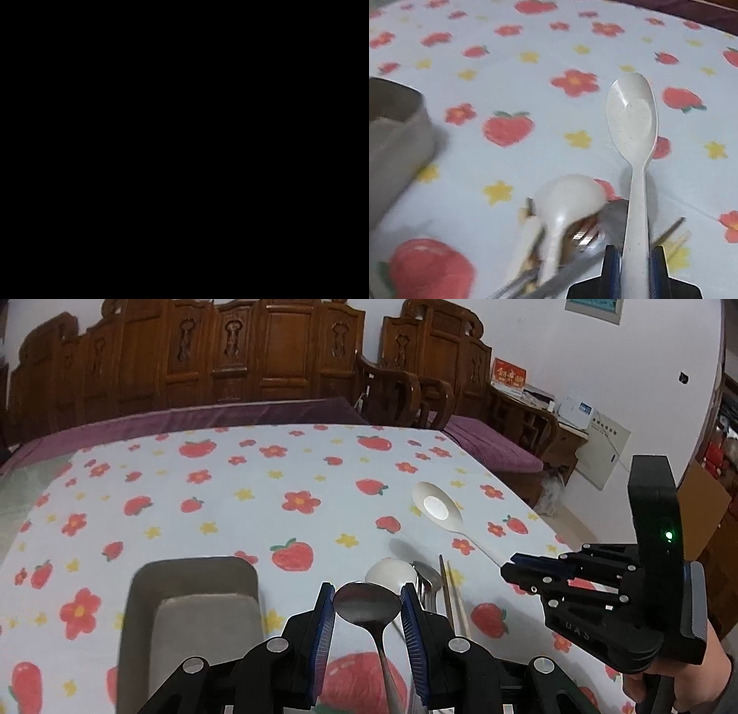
Could you figure out which of the white plastic spoon at pixel (632, 117) and pixel (447, 71) is farther away? pixel (447, 71)
Could you figure out which of pixel (702, 35) and the white ladle at pixel (566, 200) is farther away? pixel (702, 35)
Could you figure out which of pixel (555, 11) and pixel (716, 297) is farther away? pixel (555, 11)
Could you figure out which of pixel (585, 266) and pixel (658, 38) is farther away? pixel (658, 38)
What depth would a depth sensor at the camera report for pixel (630, 173) in cm? 27.9
How far is the white ladle at pixel (566, 200) away from pixel (716, 297) in cm? 12.9
